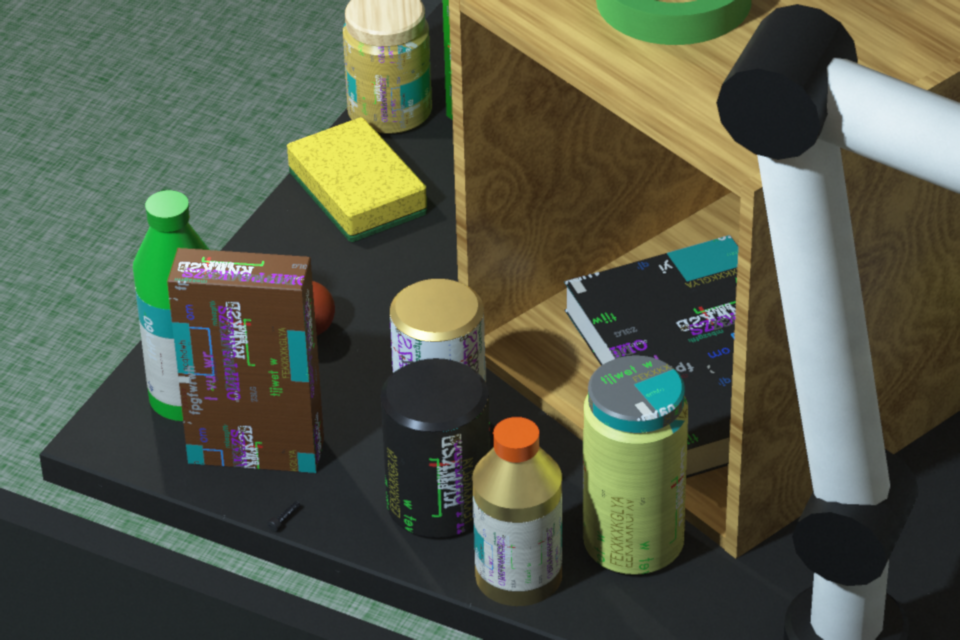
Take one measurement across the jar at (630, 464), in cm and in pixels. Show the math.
True size ≈ 6.8 cm
Edge pixels: (584, 464), (685, 464)
Apparent size = 685 - 584 = 101 px
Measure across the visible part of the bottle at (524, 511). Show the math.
True size ≈ 5.8 cm
Edge pixels: (474, 511), (561, 511)
Apparent size = 561 - 474 = 87 px
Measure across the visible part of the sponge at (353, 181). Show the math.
True size ≈ 7.5 cm
Edge pixels: (322, 209), (391, 149)
Apparent size = √((391 - 322)² + (209 - 149)²) = 91 px
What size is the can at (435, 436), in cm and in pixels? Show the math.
True size ≈ 12.6 cm
Edge pixels: (433, 358), (438, 537)
Apparent size = √((438 - 433)² + (537 - 358)²) = 179 px
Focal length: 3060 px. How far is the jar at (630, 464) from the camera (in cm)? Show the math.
Depth = focal length · true size / apparent size = 3060 · 6.8 / 101 = 206.0 cm
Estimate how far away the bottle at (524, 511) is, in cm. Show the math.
Depth = focal length · true size / apparent size = 3060 · 5.8 / 87 = 204.0 cm
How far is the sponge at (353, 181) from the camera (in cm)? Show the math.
Depth = focal length · true size / apparent size = 3060 · 7.5 / 91 = 252.2 cm
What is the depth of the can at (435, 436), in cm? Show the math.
Depth = focal length · true size / apparent size = 3060 · 12.6 / 179 = 215.4 cm
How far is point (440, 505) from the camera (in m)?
2.121
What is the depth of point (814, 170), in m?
1.781
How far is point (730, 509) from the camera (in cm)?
210.2
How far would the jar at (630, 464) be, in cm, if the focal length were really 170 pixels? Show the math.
Depth = focal length · true size / apparent size = 170 · 6.8 / 101 = 11.4 cm
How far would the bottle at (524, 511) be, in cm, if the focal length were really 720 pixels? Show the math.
Depth = focal length · true size / apparent size = 720 · 5.8 / 87 = 48.0 cm
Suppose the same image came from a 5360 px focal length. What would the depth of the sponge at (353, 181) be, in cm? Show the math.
Depth = focal length · true size / apparent size = 5360 · 7.5 / 91 = 441.8 cm
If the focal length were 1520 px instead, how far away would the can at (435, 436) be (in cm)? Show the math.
Depth = focal length · true size / apparent size = 1520 · 12.6 / 179 = 107.0 cm
